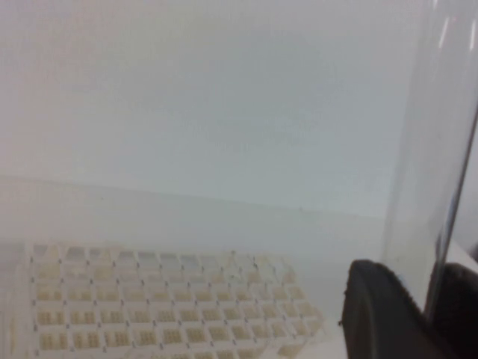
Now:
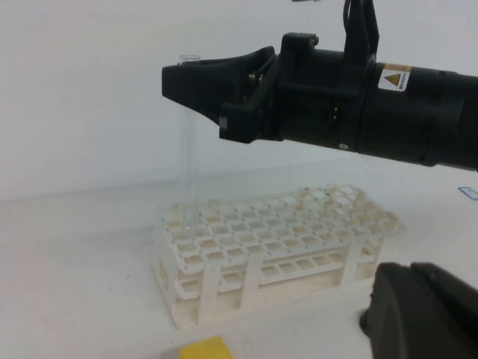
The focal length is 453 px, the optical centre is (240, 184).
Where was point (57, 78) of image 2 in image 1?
out of view
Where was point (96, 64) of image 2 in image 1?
out of view
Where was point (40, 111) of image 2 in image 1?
out of view
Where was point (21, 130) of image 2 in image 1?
out of view
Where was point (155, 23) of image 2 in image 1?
out of view
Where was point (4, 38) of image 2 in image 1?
out of view
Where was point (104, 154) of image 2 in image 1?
out of view
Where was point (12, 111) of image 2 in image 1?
out of view
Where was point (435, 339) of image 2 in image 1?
on the gripper
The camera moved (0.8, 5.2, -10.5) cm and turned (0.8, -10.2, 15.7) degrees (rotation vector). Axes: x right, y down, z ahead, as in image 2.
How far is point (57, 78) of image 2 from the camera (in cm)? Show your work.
In image 1: out of view, so can't triangulate
Estimated depth: about 52.8 cm
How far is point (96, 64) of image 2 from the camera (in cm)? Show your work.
In image 1: out of view, so can't triangulate
Estimated depth: about 53.7 cm
